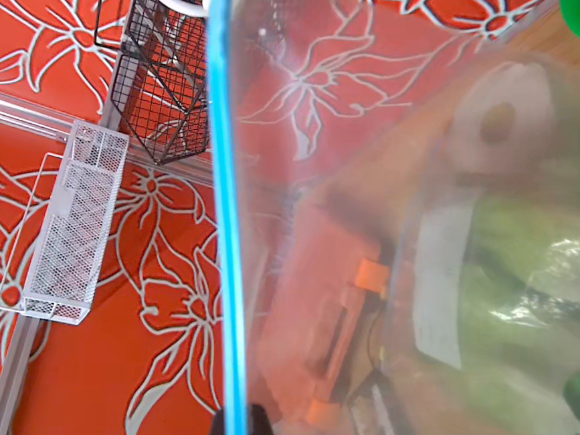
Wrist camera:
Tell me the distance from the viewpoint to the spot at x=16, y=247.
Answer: 68.5 centimetres
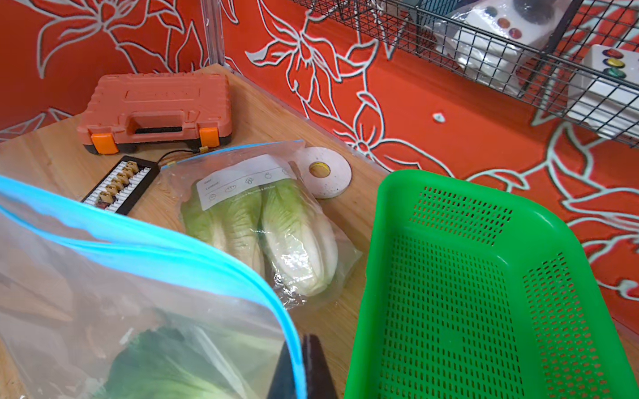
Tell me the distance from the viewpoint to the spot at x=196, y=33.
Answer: 76.7 centimetres
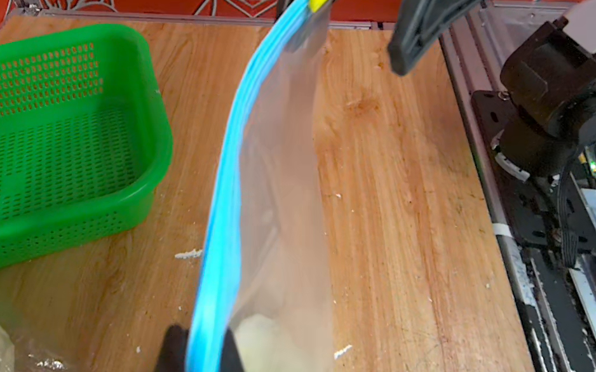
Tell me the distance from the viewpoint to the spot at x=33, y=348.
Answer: 35.9 centimetres
